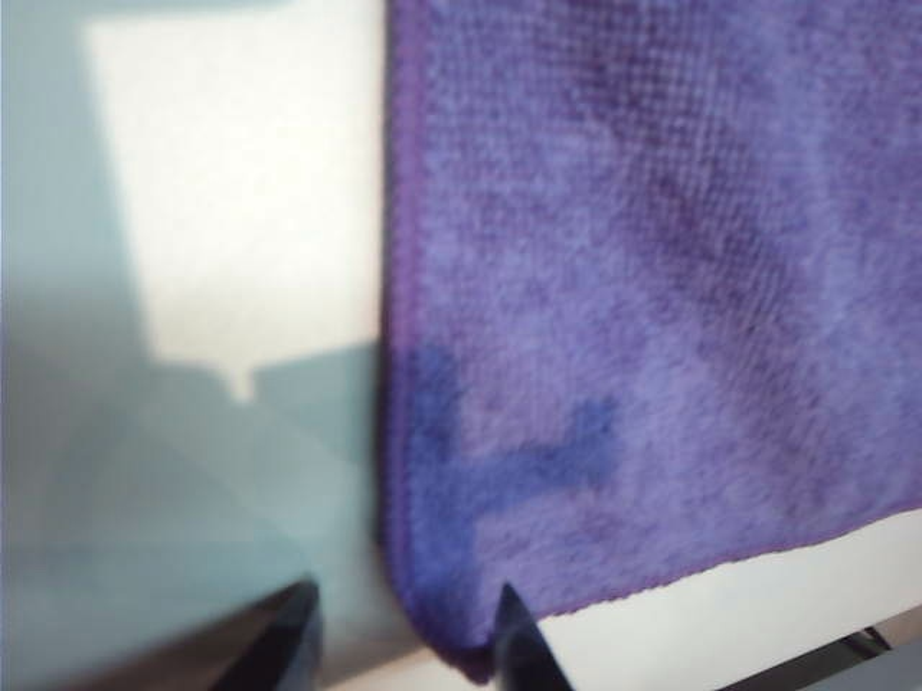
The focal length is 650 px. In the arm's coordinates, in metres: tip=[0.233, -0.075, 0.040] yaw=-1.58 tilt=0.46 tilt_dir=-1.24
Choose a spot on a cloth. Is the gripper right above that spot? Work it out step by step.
Cloth: pixel (649, 288)
Spot straight below the gripper: (393, 577)
Error right in the picture ≈ 0.042 m
Error up in the picture ≈ 0.042 m
Picture right, in the arm's axes = (cos(yaw), sin(yaw)) = (cos(-1.58), sin(-1.58)) = (-0.009, -1.000)
Picture up, in the arm's axes = (-sin(yaw), cos(yaw)) = (1.000, -0.009)
Move = error right × picture right + error up × picture up = 0.042 × (-0.009, -1.000) + 0.042 × (1.000, -0.009) = (0.042, -0.042) m
Goal = tip + move = (0.233, -0.075) + (0.042, -0.042) = (0.275, -0.117) m
Length of the move = √(0.042² + (-0.042)²) = 0.059 m
Lined up (within 0.02 m)? 0.059 ≥ 0.02, so no
